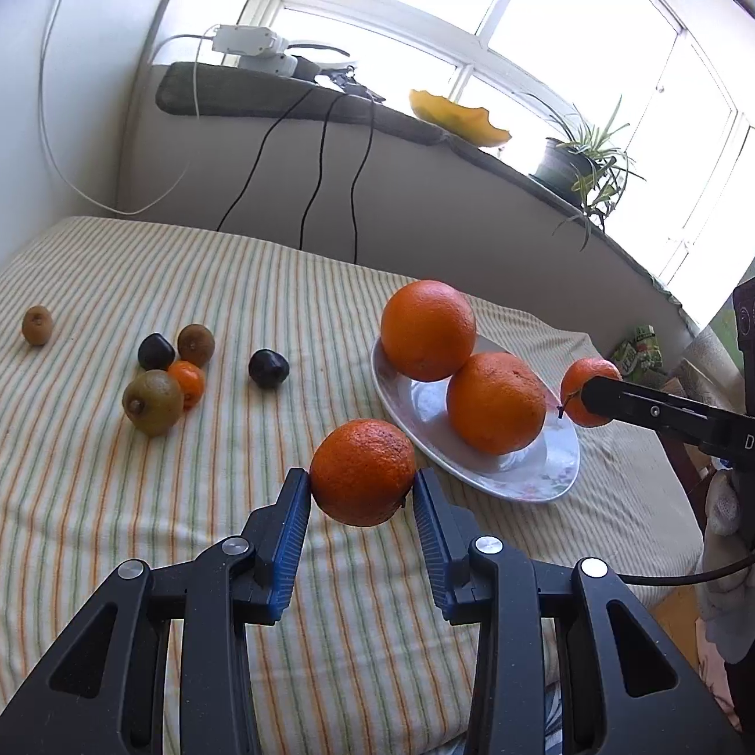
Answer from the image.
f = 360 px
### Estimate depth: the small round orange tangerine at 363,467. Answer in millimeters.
~109 millimeters

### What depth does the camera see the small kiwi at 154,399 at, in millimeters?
~150 millimeters

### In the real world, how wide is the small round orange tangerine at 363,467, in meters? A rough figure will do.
~0.03 meters

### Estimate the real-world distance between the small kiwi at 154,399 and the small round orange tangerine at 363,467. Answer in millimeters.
~110 millimeters

